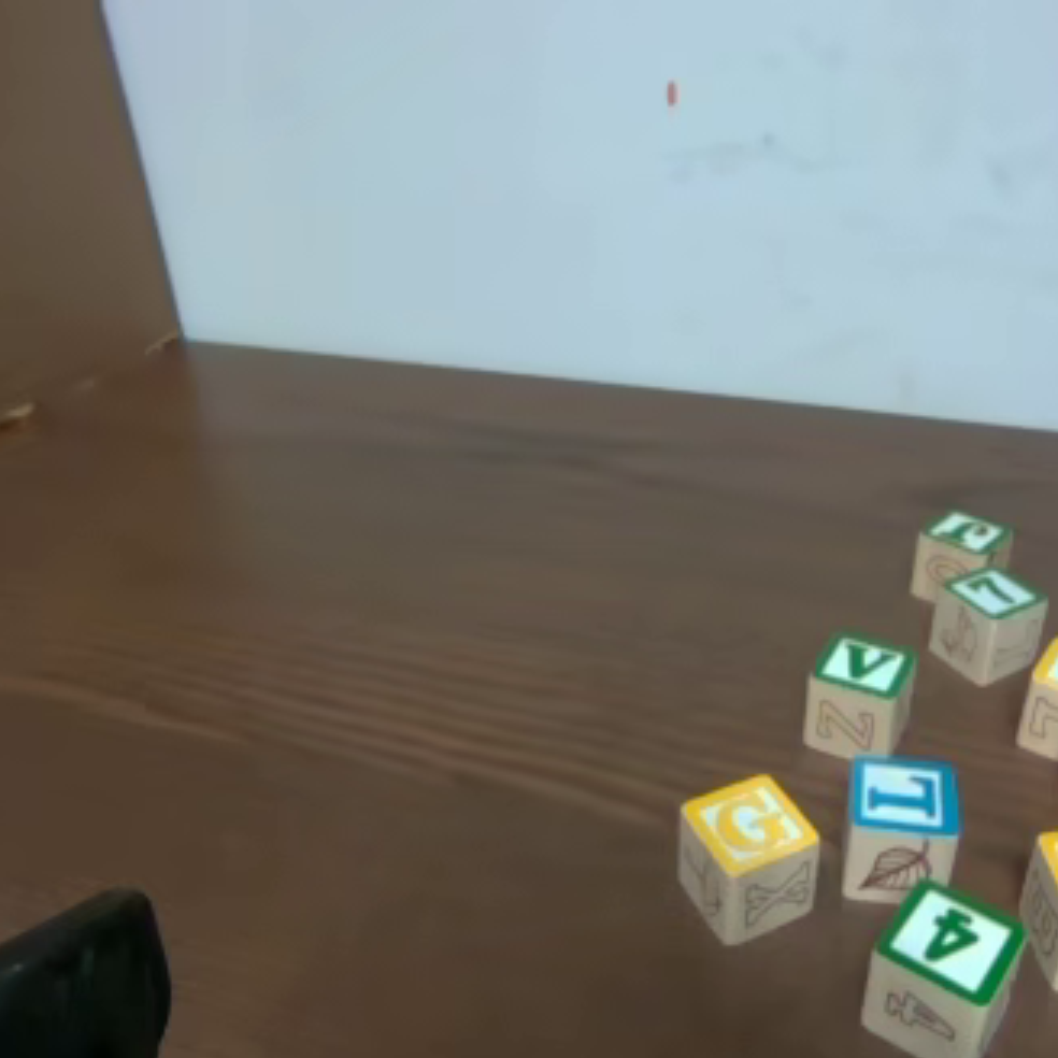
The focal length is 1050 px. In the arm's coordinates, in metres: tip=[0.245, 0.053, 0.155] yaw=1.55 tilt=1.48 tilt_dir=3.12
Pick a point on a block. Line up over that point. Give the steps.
Block: at (943, 962)
Spot straight below the gripper: below the image
Gap right in the image: about 0.070 m
Gap up in the image: about 0.106 m
Image right, in the arm's axes = (cos(yaw), sin(yaw)) = (cos(1.55), sin(1.55)) = (0.021, 1.000)
Image up, in the arm's axes = (-sin(yaw), cos(yaw)) = (-1.000, 0.021)
Move = gap right * image right + gap up * image up = 0.070 * (0.021, 1.000) + 0.106 * (-1.000, 0.021) = (-0.105, 0.072) m
New position = tip + move = (0.245, 0.053) + (-0.105, 0.072) = (0.140, 0.125) m
Length of the move = sqrt((-0.105)^2 + 0.072^2) = 0.127 m
Lined up before the move (within 0.02 m)? 0.127 >= 0.02, so no
